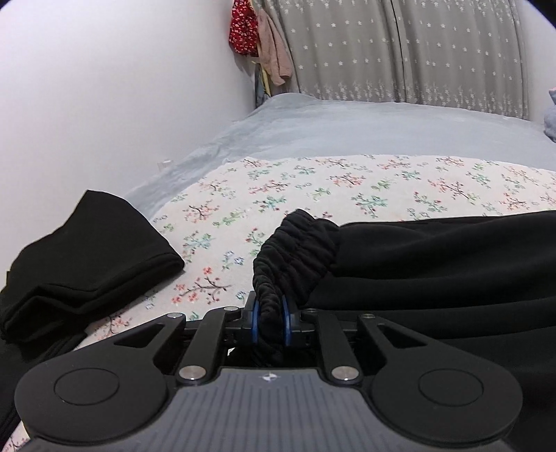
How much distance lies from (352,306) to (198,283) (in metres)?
0.148

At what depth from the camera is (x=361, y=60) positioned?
61.77 inches

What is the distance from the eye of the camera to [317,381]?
0.058 meters

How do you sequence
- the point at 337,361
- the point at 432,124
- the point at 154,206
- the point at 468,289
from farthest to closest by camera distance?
1. the point at 432,124
2. the point at 154,206
3. the point at 468,289
4. the point at 337,361

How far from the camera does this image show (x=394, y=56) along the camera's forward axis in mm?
1432

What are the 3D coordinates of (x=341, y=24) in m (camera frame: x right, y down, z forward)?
(0.554, -1.670, 1.438)

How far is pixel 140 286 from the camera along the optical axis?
23.6cm

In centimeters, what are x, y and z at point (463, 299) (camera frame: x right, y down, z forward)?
(13.0, 4.0, 13.6)

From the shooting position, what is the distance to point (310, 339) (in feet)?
0.319

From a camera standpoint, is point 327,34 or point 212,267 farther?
point 327,34

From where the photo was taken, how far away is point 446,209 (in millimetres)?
255

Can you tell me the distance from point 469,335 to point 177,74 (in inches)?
64.90

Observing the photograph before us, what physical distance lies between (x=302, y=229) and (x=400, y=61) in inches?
80.75

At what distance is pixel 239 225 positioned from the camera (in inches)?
12.23

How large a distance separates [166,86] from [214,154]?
37.49 inches

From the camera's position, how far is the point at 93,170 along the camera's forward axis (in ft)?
2.872

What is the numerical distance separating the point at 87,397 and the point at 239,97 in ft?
7.146

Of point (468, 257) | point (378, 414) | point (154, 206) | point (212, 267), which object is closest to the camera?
point (378, 414)

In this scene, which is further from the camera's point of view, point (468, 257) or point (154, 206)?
point (154, 206)

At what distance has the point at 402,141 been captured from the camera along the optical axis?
477 mm

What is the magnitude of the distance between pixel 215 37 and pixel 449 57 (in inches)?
70.80

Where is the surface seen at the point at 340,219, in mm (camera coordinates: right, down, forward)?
(77, -22, 279)

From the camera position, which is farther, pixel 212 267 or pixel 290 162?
pixel 290 162
